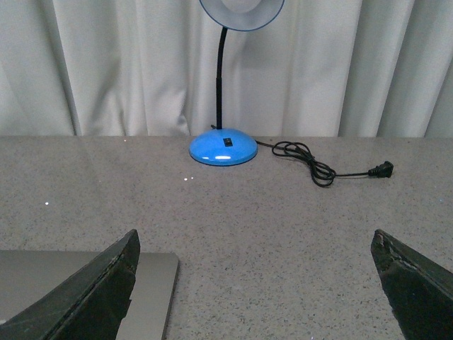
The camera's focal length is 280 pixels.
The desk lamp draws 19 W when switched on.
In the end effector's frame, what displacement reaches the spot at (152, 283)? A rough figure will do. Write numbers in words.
left: eighty-eight millimetres; down: one hundred eighty-five millimetres; forward: one hundred twenty-six millimetres
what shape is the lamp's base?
The lamp's base is round.
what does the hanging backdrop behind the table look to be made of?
White fabric
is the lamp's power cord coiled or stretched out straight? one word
Coiled
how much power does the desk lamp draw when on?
The desk lamp draws 19 W.
